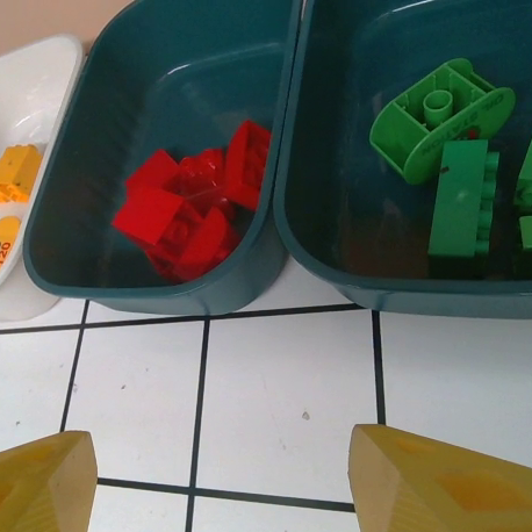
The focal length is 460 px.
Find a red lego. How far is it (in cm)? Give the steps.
Pixel: (245, 157)
Opposite edges: (237, 203), (253, 122)
Span in pixels = √((253 − 237)² + (203 − 122)²) = 83 px
Physical span ≈ 5.2 cm
Distance from the camera = focal length × physical span ÷ span in pixels = 460 × 5.2 ÷ 83 = 28.8 cm
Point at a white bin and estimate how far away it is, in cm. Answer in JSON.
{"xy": [13, 101], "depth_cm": 44.2}
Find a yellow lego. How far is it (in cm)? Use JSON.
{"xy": [9, 177], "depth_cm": 38.2}
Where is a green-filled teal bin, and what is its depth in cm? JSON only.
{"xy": [351, 217], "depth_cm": 26.6}
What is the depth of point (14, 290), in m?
0.30
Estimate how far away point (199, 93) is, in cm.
36.6
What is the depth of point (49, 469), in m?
0.07
